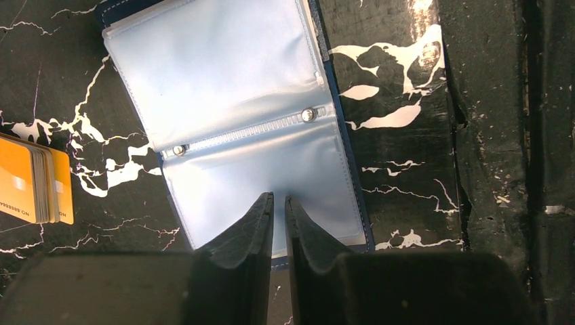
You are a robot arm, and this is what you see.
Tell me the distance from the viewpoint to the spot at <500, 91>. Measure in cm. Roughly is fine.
12 cm.
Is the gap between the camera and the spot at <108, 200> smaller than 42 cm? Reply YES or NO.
YES.
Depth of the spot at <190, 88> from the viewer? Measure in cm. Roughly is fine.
14 cm.
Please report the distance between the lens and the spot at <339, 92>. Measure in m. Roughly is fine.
0.13 m.
